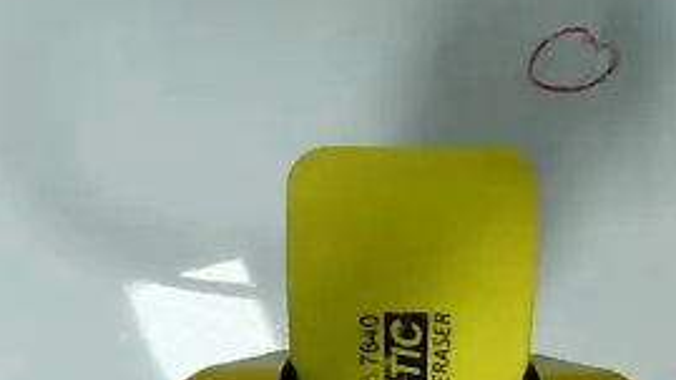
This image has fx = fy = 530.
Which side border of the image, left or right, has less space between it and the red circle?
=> right
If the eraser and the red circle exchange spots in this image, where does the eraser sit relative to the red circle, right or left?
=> right
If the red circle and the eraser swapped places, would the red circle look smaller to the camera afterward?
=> no
